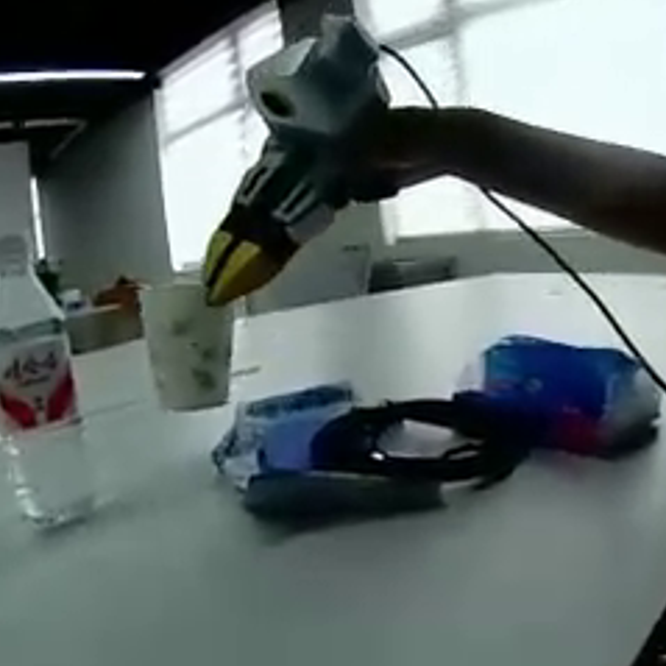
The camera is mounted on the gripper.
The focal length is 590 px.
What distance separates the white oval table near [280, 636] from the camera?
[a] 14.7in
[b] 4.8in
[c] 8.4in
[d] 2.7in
c
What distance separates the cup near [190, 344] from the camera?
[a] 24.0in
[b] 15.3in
b
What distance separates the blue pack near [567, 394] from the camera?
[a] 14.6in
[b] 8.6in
a
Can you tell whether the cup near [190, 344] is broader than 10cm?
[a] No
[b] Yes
a
